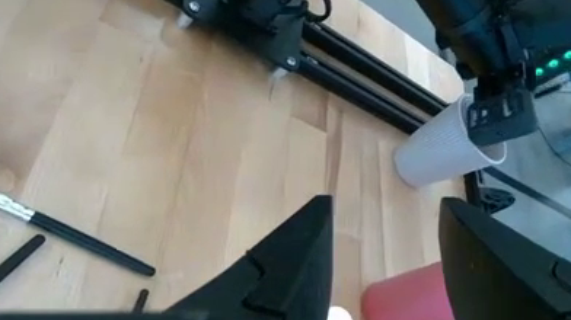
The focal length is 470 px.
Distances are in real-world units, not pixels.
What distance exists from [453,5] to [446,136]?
172 millimetres

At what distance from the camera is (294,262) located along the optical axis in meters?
0.07

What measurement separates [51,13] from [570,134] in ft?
12.20

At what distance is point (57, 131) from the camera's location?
1.124 ft

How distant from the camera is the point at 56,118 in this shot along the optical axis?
346mm

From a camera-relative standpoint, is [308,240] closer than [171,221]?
Yes

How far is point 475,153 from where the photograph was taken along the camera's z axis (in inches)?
18.33

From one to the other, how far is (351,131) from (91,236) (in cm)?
29.2

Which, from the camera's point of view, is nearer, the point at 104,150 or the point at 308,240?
the point at 308,240

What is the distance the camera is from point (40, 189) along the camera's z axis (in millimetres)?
322

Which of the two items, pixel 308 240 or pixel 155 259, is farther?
pixel 155 259

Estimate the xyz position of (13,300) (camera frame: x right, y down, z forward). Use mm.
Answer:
(-151, 78, 291)

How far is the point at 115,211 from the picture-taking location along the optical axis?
344 mm

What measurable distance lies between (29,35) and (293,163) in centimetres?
23.2

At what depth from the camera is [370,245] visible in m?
0.47

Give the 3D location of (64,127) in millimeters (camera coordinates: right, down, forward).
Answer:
(-150, -23, 347)

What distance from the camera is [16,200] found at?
1.024 ft

